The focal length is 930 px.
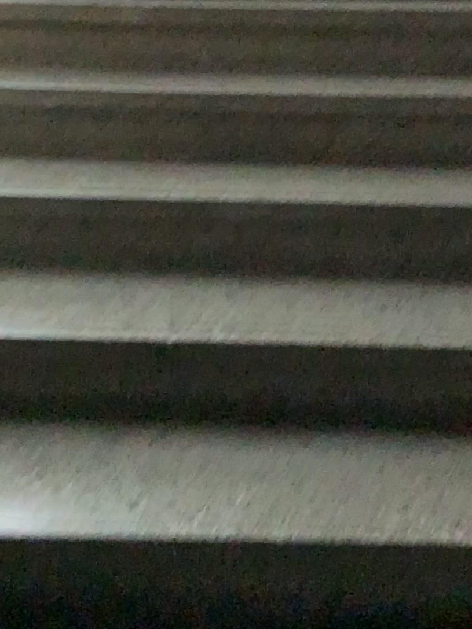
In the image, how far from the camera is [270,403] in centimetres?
157

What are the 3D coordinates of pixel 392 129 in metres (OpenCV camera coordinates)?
(0.35, -0.41, 2.05)

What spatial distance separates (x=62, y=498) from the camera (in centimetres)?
138

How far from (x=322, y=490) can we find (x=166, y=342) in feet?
1.17

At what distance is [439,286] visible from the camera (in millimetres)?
1774

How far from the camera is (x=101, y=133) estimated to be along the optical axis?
205cm

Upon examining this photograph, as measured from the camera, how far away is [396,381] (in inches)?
60.8

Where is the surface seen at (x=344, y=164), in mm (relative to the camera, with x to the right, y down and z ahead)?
(236, -327, 2004)

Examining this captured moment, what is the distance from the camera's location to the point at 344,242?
1761 millimetres

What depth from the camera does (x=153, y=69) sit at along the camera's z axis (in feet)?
7.45

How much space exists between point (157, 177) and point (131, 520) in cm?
84

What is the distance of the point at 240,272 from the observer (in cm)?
178

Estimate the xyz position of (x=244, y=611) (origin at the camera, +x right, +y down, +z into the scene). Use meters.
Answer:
(0.01, 0.42, 1.35)

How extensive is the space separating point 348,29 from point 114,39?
597mm

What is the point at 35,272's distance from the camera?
70.3 inches
